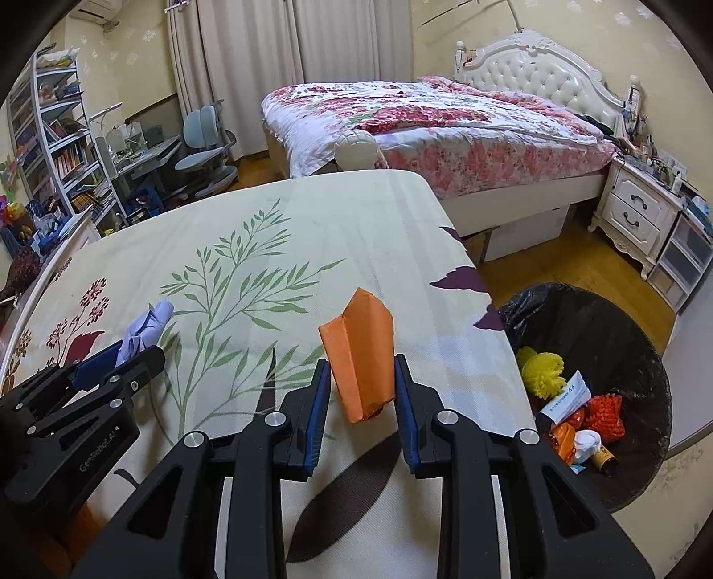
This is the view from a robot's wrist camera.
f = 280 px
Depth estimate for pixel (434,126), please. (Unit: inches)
about 23.5 inches
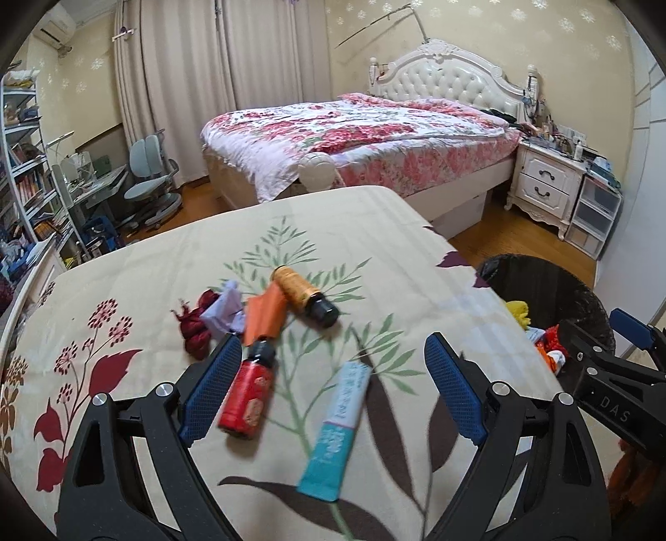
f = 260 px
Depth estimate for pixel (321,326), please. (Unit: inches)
about 7.8 inches
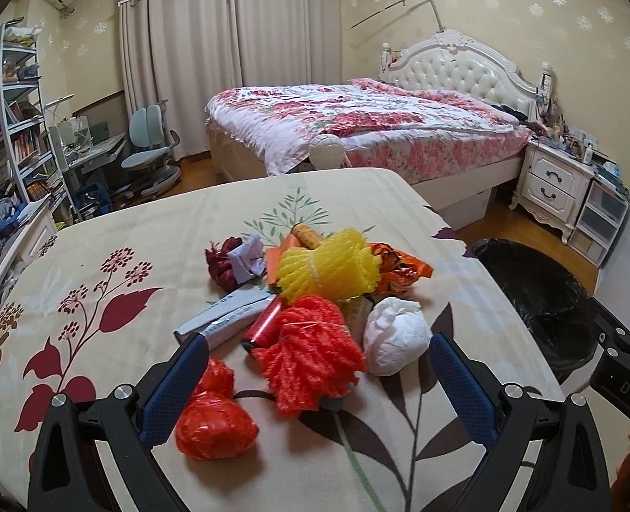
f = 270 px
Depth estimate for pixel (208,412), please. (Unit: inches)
about 4.7 inches
